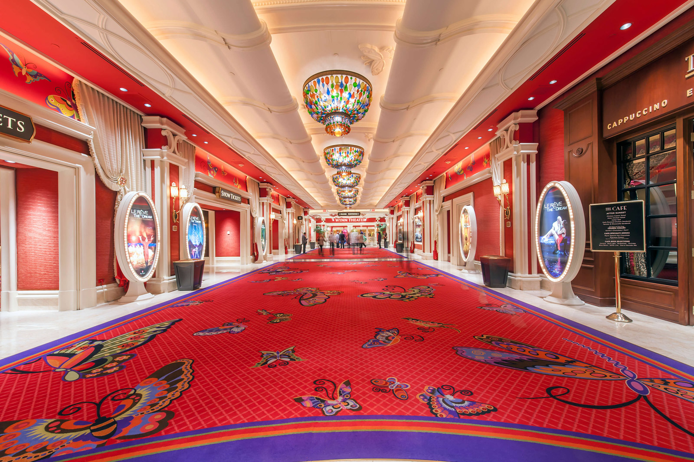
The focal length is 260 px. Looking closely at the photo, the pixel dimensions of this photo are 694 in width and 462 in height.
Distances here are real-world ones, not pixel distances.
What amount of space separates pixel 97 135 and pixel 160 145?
1048 millimetres

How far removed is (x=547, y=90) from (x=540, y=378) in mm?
4572

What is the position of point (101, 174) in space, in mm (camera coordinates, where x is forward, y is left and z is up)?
(4270, 4055, 939)

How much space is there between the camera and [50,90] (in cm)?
363

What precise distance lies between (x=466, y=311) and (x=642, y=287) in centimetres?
231

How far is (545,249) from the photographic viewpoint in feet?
14.0

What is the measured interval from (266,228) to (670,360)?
1091 centimetres

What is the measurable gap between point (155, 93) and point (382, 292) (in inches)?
201

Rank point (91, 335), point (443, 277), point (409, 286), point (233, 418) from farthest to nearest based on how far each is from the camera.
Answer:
1. point (443, 277)
2. point (409, 286)
3. point (91, 335)
4. point (233, 418)

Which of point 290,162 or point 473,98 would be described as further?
point 290,162

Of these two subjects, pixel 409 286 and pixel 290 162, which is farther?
pixel 290 162

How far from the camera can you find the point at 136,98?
14.3ft

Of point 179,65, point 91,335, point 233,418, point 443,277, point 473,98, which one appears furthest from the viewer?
point 443,277

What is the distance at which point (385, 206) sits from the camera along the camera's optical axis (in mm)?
19766

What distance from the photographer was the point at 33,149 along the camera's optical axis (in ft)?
11.3

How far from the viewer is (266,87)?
437 cm

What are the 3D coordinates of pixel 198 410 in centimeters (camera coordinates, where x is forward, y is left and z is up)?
(159, 92, -110)

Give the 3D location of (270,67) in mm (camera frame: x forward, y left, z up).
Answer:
(3873, 1148, 2446)

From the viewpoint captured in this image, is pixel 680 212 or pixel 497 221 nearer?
pixel 680 212

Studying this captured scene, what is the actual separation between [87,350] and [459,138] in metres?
7.22

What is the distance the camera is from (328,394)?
1716 mm

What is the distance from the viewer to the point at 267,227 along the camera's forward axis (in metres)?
11.4

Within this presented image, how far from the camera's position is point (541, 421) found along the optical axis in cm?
146
